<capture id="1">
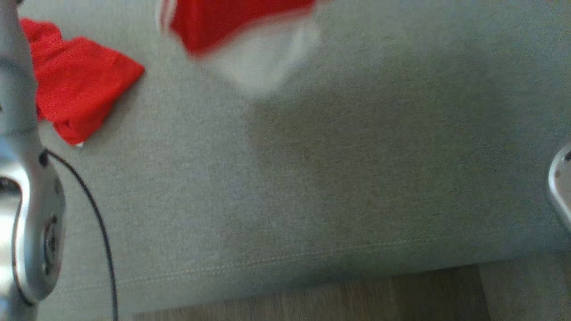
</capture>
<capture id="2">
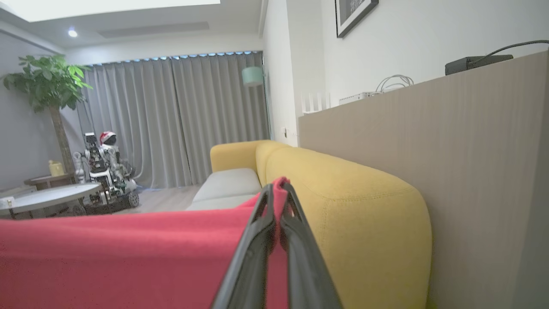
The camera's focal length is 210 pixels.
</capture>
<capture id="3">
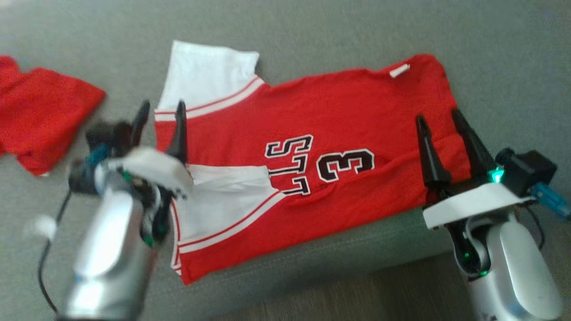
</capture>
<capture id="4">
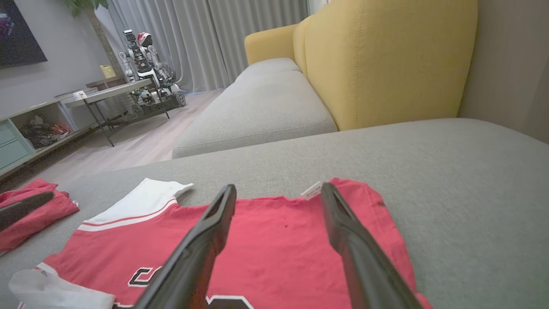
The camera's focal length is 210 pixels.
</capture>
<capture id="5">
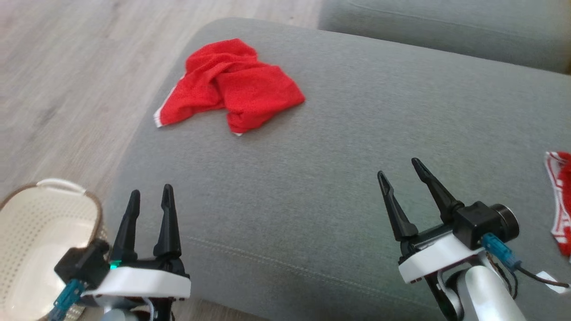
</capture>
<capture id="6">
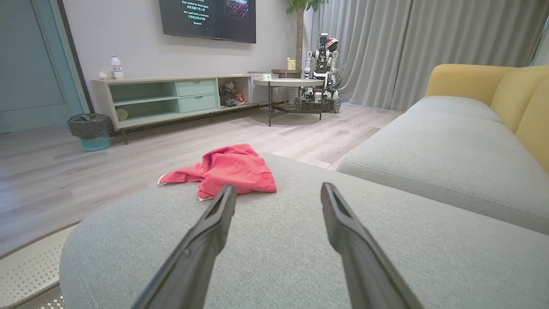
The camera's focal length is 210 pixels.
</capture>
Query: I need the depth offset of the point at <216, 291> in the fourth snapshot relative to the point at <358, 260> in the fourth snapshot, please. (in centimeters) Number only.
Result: 13
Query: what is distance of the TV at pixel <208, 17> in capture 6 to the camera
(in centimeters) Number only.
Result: 213
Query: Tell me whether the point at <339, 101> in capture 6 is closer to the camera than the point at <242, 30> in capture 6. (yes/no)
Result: no
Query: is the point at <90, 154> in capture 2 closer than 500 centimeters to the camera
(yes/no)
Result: yes
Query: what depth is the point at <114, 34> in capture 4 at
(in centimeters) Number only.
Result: 277
